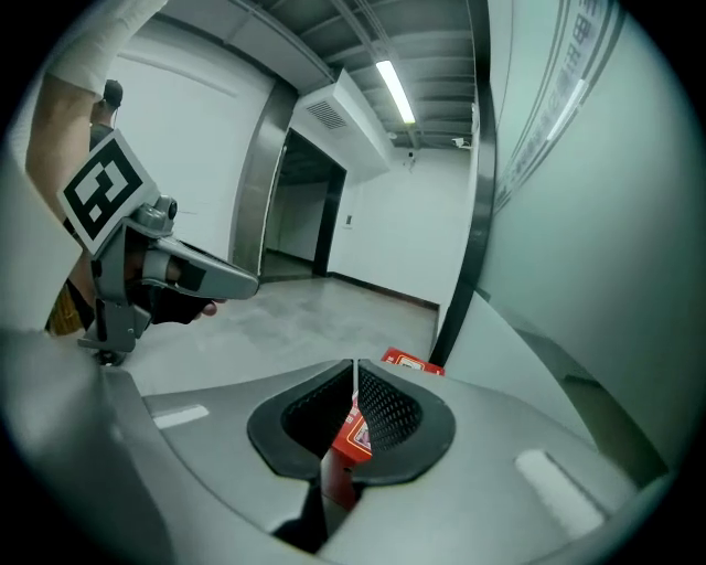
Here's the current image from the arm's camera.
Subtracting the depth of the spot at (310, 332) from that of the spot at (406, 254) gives 155 centimetres.
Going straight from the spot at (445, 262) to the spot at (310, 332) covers 255 centimetres.
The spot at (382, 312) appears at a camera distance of 252 centimetres.
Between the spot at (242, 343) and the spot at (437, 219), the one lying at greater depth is the spot at (437, 219).
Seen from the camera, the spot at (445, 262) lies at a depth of 279 centimetres.
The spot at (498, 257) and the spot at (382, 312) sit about 203 centimetres from each other.
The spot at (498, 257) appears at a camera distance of 59 centimetres.
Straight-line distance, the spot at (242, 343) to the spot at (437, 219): 336 centimetres.
